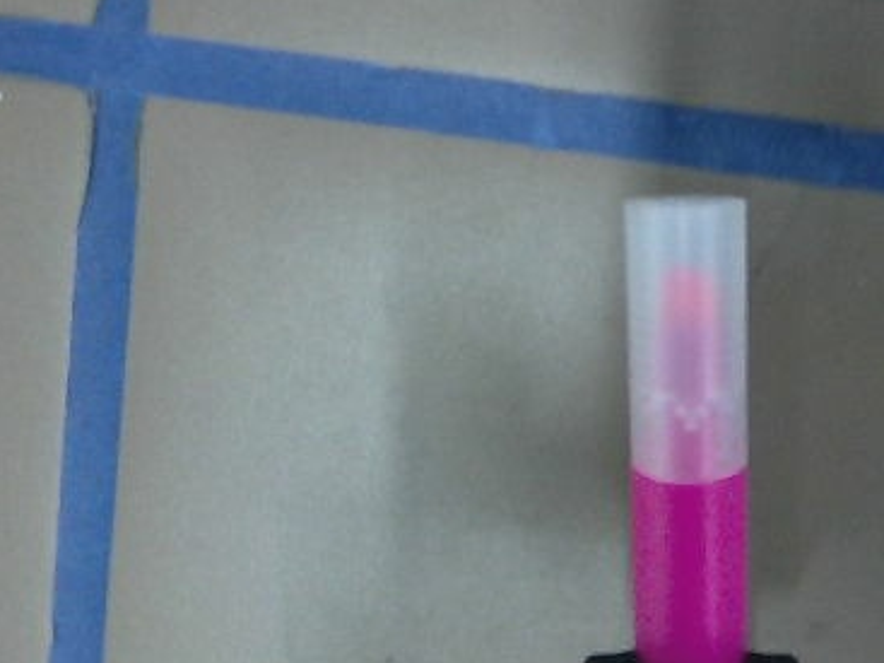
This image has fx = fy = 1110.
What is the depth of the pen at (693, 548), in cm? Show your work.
Real span ≈ 1.5 cm
Edges: (634, 548), (744, 548)
Span in pixels = 744 - 634 = 110 px
Depth = focal length × real span / span in pixels = 1110 × 1.5 / 110 = 15.1 cm
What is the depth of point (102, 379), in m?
0.200
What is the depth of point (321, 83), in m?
0.192
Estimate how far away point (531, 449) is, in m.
0.200
